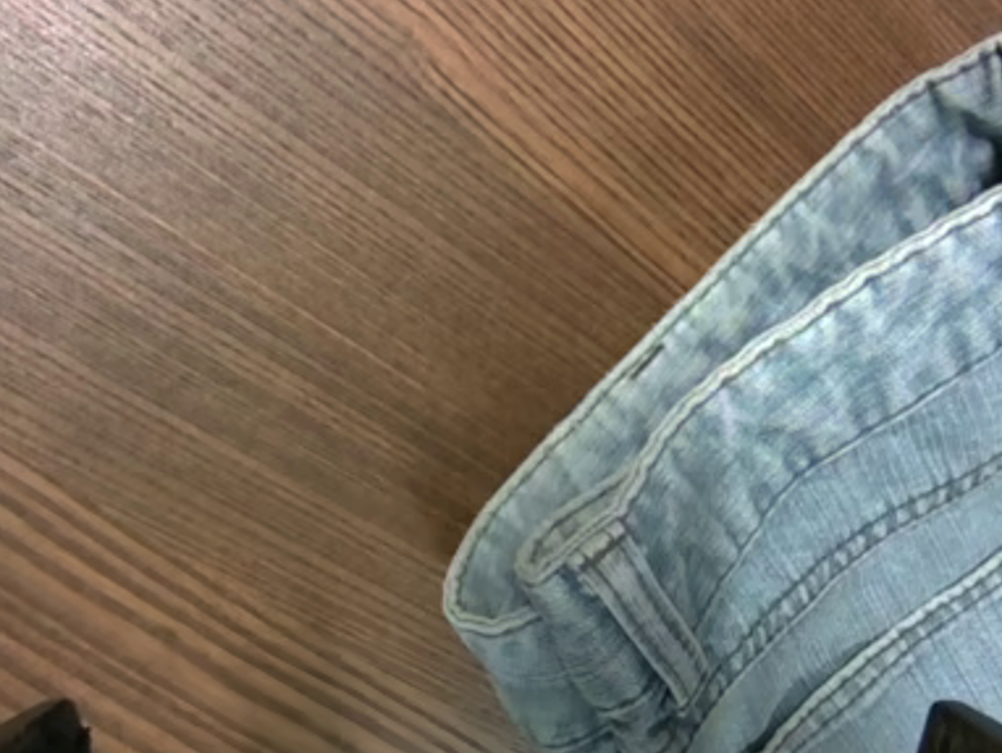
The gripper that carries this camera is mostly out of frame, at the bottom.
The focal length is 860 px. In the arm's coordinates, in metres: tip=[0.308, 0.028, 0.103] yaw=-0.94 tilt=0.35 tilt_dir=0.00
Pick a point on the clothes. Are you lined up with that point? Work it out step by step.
Clothes: pixel (929, 494)
Spot straight below the gripper: (403, 497)
Offset right in the picture ≈ 0.129 m
Offset up in the picture ≈ 0.001 m
Picture right, in the arm's axes = (cos(yaw), sin(yaw)) = (cos(-0.94), sin(-0.94)) = (0.590, -0.808)
Picture up, in the arm's axes = (-sin(yaw), cos(yaw)) = (0.808, 0.590)
Move = offset right * picture right + offset up * picture up = 0.129 * (0.590, -0.808) + 0.001 * (0.808, 0.590) = (0.077, -0.104) m
Goal = tip + move = (0.308, 0.028) + (0.077, -0.104) = (0.385, -0.076) m
Distance to move = sqrt(0.077^2 + (-0.104)^2) = 0.129 m
Lined up (within 0.02 m)? 0.129 >= 0.02, so no
